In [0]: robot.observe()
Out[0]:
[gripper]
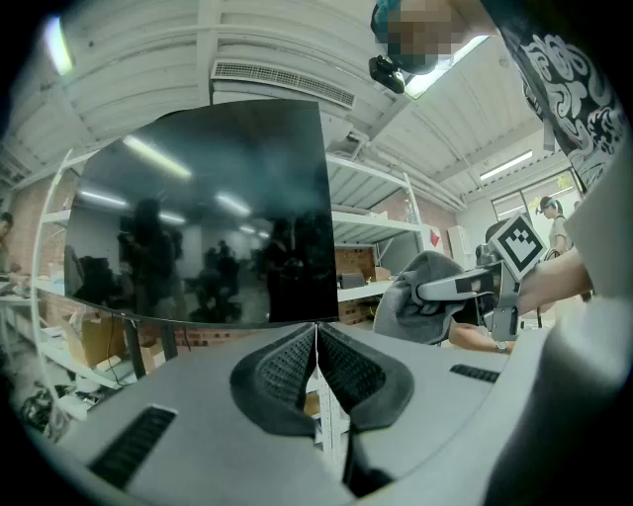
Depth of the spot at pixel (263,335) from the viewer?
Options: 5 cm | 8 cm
8 cm
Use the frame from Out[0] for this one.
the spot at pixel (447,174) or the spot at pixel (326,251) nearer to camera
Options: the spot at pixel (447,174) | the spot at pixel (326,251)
the spot at pixel (326,251)
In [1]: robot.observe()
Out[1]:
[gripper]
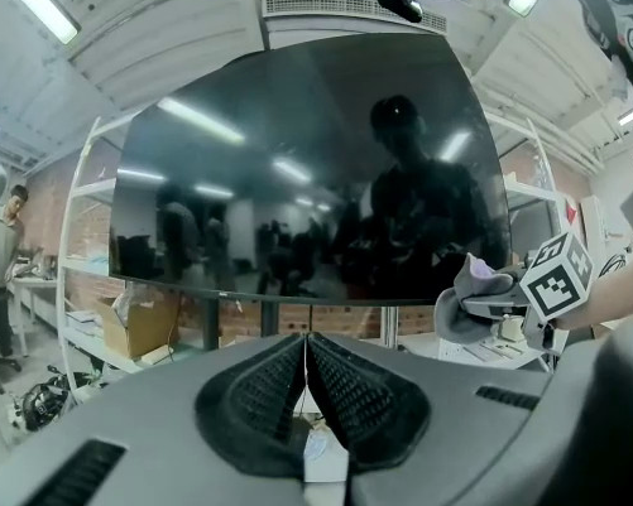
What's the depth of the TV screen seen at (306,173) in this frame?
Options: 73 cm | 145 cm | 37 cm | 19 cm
37 cm
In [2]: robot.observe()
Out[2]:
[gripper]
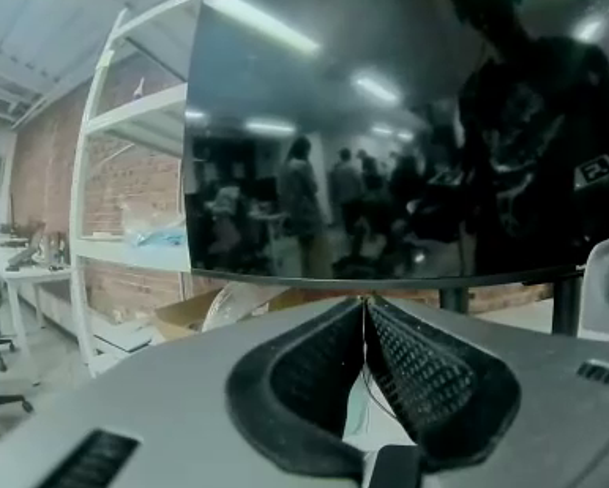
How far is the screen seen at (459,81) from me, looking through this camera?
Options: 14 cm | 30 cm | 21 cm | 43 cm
21 cm
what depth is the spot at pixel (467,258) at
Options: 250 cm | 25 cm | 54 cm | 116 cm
25 cm
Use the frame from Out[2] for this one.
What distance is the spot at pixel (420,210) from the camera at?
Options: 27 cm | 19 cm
27 cm
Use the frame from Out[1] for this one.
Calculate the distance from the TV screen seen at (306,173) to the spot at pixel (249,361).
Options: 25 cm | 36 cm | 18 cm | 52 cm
36 cm
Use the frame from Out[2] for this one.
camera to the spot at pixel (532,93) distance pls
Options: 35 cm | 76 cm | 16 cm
16 cm
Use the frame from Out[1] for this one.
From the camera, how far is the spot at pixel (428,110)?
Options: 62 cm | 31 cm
31 cm
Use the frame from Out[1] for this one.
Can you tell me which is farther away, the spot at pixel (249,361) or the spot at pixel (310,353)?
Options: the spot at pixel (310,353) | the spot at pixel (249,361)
the spot at pixel (310,353)
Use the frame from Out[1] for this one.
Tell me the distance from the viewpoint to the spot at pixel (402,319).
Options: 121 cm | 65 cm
121 cm
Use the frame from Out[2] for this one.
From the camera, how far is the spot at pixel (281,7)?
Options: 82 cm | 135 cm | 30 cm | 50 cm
30 cm
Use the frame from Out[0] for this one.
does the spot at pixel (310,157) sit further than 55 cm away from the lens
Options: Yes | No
No
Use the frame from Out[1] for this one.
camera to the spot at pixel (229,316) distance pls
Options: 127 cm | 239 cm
127 cm
